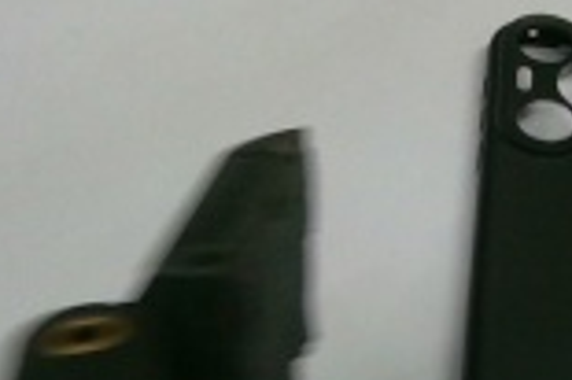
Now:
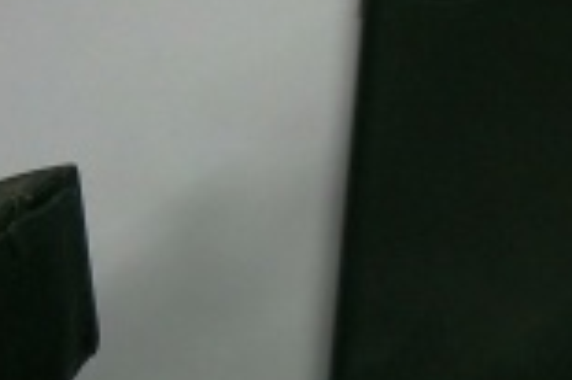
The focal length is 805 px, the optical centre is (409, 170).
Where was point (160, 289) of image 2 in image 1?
[322, 356]
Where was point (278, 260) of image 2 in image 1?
[413, 341]
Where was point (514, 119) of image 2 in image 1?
out of view
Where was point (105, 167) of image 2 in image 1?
hidden
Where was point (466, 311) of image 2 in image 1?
out of view
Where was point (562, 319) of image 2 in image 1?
out of view
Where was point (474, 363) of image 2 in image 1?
out of view
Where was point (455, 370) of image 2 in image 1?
out of view
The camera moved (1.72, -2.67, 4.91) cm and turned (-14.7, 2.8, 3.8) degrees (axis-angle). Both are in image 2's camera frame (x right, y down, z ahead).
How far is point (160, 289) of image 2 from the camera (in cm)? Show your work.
In image 1: (322, 356)
Lens distortion: small
With the camera's turn undone = (322, 356) rotated by (14.7, -2.8, -3.8) degrees = (290, 153)
Parallax in y = 153 - 289 = -136 px
Pixels from centre = 153 - 170 = -17 px
Depth = (focal length × move down - pixels from centre × move ahead) / parallax = (805 × (-2.67) - (-17) × 4.91) / (-136) = (-2149.35 - (-83.47)) / (-136) = -2065.88 / (-136) = 15.2 cm
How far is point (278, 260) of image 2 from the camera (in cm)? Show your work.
In image 1: (413, 341)
Lens distortion: small
With the camera's turn undone = (413, 341) rotated by (14.7, -2.8, -3.8) degrees = (378, 133)
Parallax in y = 133 - 260 = -127 px
Pixels from centre = 133 - 170 = -37 px
Depth = (focal length × move down - pixels from centre × move ahead) / parallax = (805 × (-2.67) - (-37) × 4.91) / (-127) = (-2149.35 - (-181.67)) / (-127) = -1967.68 / (-127) = 15.5 cm
